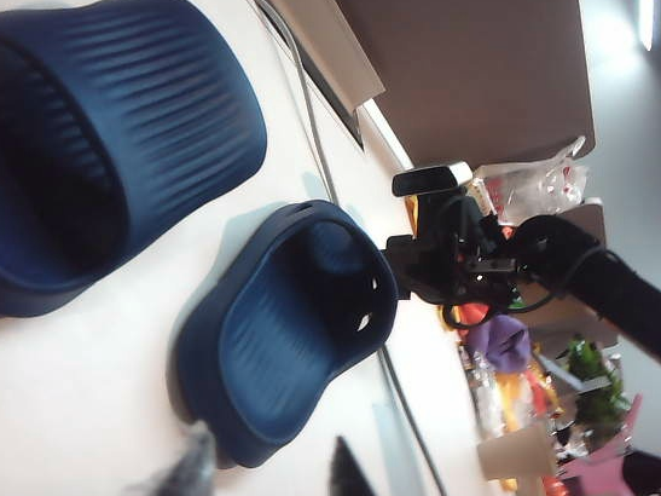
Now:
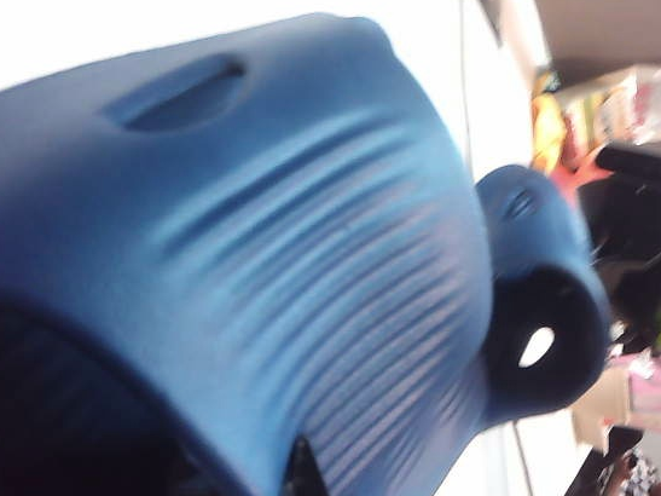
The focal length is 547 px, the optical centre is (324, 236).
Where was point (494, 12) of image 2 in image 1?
[353, 123]
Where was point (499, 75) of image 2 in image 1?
[365, 166]
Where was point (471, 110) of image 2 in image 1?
[337, 174]
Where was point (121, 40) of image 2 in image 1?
out of view
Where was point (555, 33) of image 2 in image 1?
[414, 148]
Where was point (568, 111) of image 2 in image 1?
hidden
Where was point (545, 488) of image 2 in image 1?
out of view
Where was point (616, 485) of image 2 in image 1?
out of view
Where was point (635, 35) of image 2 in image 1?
[474, 141]
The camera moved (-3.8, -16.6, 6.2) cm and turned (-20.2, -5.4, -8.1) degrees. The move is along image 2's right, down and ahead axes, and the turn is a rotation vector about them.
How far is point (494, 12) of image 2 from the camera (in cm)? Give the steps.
Match in image 1: (353, 123)
Lens distortion: small
With the camera's turn undone = (353, 123) rotated by (20.2, 5.4, 8.1) degrees = (448, -96)
Parallax in y = -96 - 12 = -108 px
Pixels from centre = -96 - 236 = -332 px
Depth = (focal length * move down - pixels from centre * move ahead) / parallax = (547 * (-16.6) - (-332) * 6.2) / (-108) = (-9080.2 - (-2058.4)) / (-108) = -7021.8 / (-108) = 65.0 cm
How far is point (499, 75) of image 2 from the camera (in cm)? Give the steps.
Match in image 1: (365, 166)
Lens distortion: small
With the camera's turn undone = (365, 166) rotated by (20.2, 5.4, 8.1) degrees = (451, -39)
Parallax in y = -39 - 75 = -114 px
Pixels from centre = -39 - 236 = -275 px
Depth = (focal length * move down - pixels from centre * move ahead) / parallax = (547 * (-16.6) - (-275) * 6.2) / (-114) = (-9080.2 - (-1705)) / (-114) = -7375.2 / (-114) = 64.7 cm
